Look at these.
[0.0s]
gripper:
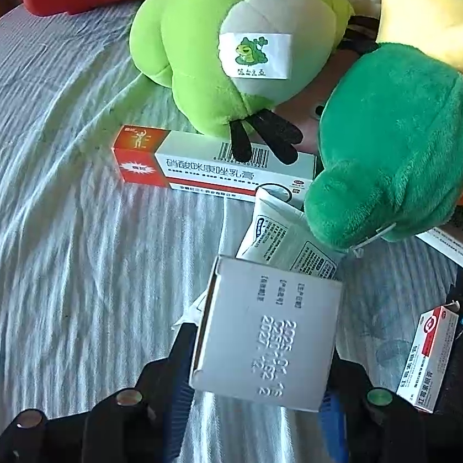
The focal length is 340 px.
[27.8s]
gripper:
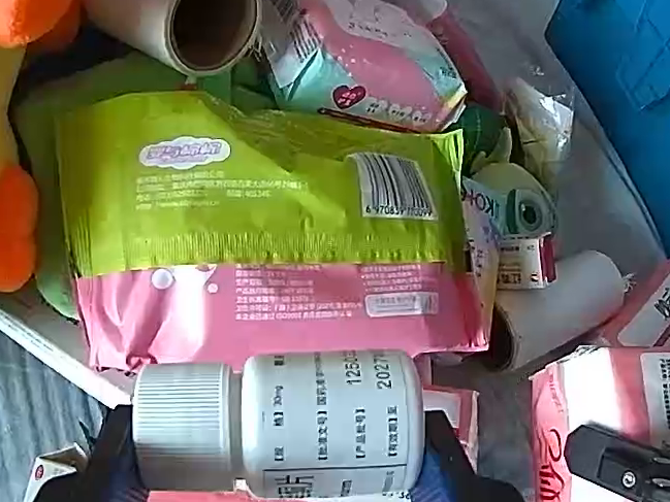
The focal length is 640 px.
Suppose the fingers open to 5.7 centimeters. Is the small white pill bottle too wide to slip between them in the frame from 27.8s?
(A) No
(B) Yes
(A) No
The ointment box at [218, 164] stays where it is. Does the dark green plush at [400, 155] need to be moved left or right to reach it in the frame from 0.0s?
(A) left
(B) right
(A) left
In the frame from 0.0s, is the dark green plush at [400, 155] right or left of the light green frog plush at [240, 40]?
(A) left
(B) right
(B) right
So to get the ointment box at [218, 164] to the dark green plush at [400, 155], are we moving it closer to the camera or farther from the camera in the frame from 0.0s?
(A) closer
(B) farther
(A) closer
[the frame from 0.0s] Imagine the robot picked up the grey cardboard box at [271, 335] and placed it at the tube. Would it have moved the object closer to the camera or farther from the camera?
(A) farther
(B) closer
(A) farther
